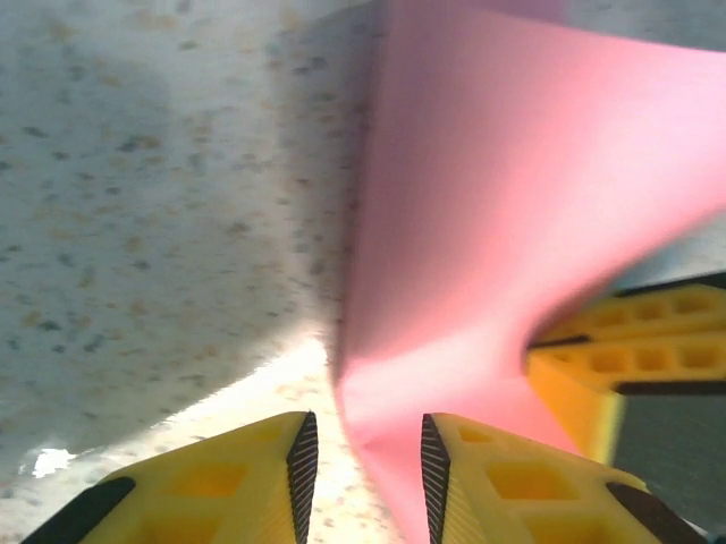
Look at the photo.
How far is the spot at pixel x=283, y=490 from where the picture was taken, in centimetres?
6.3

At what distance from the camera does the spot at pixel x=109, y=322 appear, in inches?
3.4

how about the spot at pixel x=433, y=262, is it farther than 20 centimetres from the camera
Nope

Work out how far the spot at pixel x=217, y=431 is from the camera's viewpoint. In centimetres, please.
10.4

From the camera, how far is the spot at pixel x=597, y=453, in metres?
0.135

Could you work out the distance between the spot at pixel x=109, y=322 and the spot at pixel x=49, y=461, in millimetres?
31

